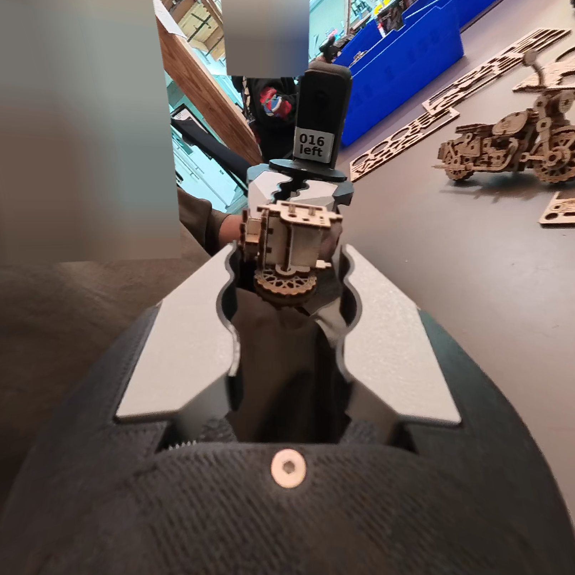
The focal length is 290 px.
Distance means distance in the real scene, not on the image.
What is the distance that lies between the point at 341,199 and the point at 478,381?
16.7cm

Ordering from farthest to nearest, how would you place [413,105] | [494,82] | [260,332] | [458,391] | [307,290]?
[413,105]
[494,82]
[260,332]
[307,290]
[458,391]

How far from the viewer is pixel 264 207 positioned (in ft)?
0.456

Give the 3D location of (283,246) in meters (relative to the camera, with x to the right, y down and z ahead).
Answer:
(-0.002, -0.021, 0.142)

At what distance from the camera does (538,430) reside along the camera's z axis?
13.1 centimetres

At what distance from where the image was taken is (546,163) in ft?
0.648

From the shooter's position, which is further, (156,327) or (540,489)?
(156,327)

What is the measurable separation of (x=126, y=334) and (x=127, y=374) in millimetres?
15

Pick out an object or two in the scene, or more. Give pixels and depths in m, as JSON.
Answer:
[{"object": "small wooden card", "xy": [568, 212], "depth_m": 0.183}, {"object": "blue bin", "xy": [411, 51], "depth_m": 0.502}, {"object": "finished wooden motorcycle", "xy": [518, 147], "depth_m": 0.214}, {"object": "spoked wheel", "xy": [283, 280], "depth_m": 0.146}]

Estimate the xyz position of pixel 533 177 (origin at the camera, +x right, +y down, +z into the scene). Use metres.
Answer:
(0.198, -0.089, 0.223)

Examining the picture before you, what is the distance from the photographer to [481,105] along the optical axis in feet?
1.150

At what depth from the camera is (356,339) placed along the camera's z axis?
0.266 ft

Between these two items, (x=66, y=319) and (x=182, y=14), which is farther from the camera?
(x=182, y=14)

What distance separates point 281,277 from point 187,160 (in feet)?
17.462

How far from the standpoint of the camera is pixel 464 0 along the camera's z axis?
0.632 m

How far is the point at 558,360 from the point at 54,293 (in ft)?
0.907

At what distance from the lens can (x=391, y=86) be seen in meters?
0.538

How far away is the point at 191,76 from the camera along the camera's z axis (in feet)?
5.362
